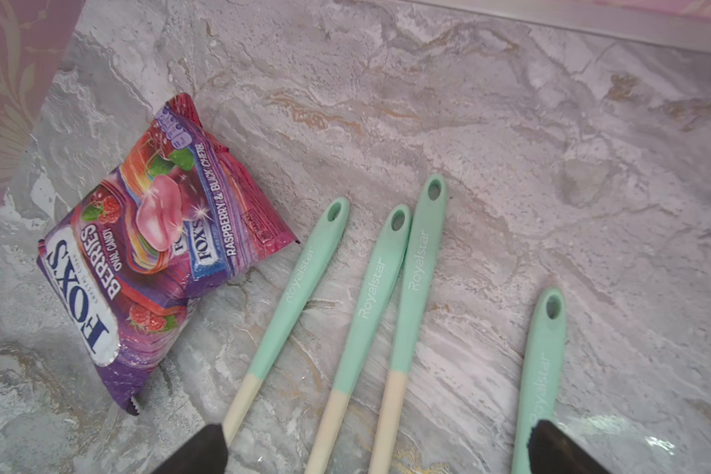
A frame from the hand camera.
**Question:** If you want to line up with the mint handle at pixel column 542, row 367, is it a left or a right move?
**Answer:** right

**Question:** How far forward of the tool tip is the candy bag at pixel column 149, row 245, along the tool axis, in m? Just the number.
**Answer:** 0.108

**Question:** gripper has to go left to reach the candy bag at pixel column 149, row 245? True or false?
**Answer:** True

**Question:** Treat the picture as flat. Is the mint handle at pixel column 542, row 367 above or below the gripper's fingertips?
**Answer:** Above

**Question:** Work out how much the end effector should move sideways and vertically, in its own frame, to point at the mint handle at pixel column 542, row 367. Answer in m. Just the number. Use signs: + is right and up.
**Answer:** (0.090, -0.041)

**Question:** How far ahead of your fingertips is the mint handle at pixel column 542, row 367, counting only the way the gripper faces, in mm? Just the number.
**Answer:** 67

